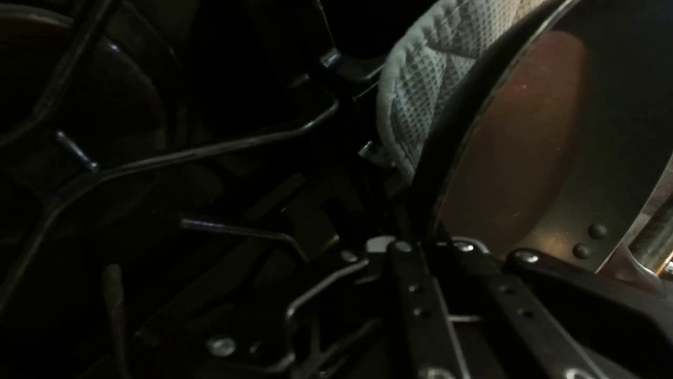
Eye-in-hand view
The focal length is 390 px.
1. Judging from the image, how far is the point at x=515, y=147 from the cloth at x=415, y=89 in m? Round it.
Measured in 3D, the distance from the point at x=515, y=147 to the cloth at x=415, y=89 is 0.06m.
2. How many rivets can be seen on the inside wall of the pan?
There are two rivets.
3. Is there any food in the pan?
No, none is visible.
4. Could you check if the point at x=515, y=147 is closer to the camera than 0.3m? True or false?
True
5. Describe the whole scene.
The view is dim, with dark bent metal bars like a stove grate on the left. On the right is a tilted dark pan with a reddish-brown patch on its inside, next to a pale textured fabric item that looks like a pot holder. Black gripper parts come in from the bottom.
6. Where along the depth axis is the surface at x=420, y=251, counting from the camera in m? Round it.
The z-distance from the camera to the surface at x=420, y=251 is 0.12m.
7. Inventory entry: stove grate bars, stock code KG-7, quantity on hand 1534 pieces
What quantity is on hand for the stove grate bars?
1534 pieces
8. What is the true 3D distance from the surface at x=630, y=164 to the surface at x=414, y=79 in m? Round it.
Straight-line distance, the surface at x=630, y=164 to the surface at x=414, y=79: 0.12m.
